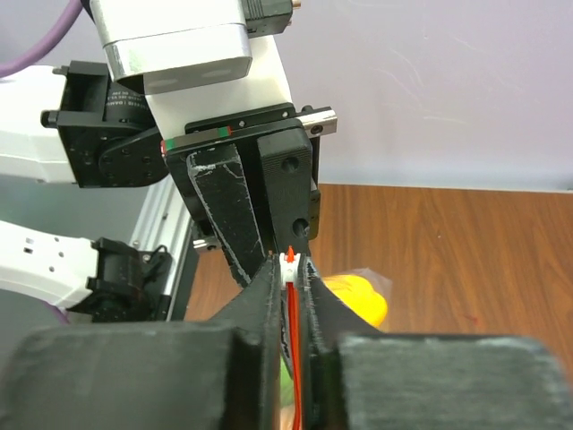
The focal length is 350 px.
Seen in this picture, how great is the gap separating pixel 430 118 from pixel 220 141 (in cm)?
48.9

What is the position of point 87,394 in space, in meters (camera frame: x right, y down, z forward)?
(-0.018, 0.015, 0.030)

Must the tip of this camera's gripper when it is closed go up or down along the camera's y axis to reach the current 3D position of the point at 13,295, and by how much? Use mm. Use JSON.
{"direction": "down", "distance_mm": 95}

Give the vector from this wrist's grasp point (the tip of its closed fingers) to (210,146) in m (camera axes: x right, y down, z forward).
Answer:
(-0.032, -0.048, -0.005)

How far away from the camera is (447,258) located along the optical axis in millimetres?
543

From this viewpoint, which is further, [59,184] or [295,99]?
[59,184]

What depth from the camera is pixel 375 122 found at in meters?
0.562

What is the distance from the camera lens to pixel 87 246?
38.3 centimetres

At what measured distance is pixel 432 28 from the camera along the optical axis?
0.431m

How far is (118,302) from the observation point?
39.9 centimetres

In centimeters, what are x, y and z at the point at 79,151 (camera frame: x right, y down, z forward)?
(-13.1, -4.2, 21.4)

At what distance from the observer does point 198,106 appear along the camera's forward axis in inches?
5.71

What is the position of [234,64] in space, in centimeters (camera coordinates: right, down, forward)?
(-1.8, -4.8, 10.8)

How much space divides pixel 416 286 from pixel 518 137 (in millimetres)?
300

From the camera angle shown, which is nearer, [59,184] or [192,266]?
[192,266]

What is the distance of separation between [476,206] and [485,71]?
22.1 centimetres

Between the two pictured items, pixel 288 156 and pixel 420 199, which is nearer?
pixel 288 156

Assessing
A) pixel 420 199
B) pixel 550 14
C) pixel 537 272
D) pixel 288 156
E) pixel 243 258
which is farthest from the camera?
pixel 420 199

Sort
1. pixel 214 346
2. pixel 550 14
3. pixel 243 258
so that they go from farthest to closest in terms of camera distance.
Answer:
pixel 550 14, pixel 243 258, pixel 214 346

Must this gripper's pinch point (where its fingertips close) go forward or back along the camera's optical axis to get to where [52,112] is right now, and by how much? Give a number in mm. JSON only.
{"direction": "forward", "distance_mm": 55}

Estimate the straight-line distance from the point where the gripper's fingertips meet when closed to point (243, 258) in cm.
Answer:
2.6

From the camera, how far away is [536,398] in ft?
0.097

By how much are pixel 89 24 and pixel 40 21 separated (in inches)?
2.71

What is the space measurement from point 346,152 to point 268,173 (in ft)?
1.633

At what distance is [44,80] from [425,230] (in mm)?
523

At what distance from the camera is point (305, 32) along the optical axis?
1.465 ft

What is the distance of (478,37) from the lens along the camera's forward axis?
1.432 feet
